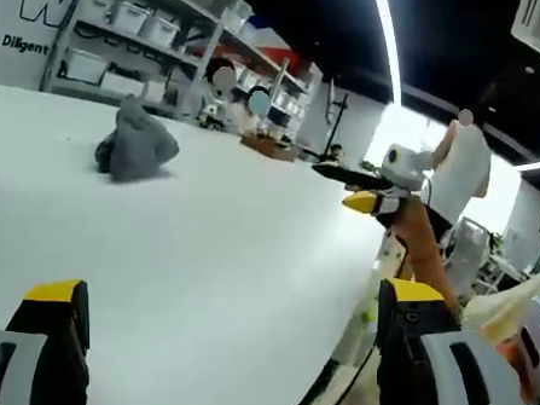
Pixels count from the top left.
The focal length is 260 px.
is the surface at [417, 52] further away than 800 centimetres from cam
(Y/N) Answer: N
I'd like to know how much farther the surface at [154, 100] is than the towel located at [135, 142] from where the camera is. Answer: 197 centimetres
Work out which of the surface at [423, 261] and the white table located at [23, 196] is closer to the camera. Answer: the white table located at [23, 196]
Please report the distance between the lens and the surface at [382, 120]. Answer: 537 centimetres
